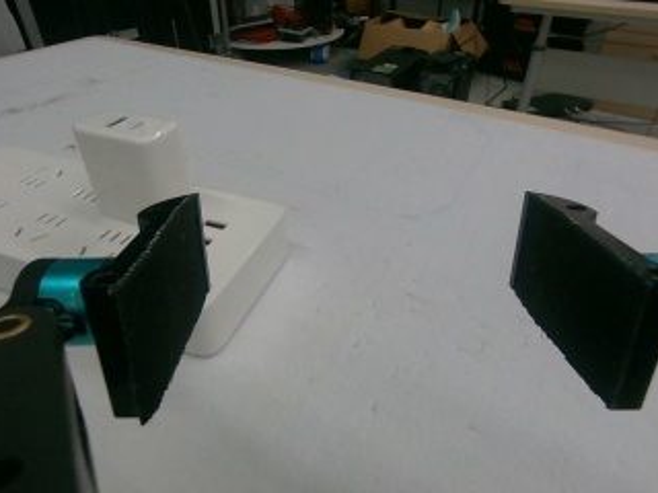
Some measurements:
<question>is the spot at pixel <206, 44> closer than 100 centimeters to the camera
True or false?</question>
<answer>False.</answer>
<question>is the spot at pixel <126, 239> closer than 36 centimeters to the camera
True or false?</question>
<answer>True.</answer>
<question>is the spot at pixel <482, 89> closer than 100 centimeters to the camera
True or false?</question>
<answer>False.</answer>
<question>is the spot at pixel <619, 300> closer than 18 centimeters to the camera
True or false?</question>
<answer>True.</answer>
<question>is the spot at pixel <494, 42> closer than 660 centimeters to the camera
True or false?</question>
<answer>True.</answer>
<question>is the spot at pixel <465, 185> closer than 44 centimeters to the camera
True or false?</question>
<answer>True.</answer>
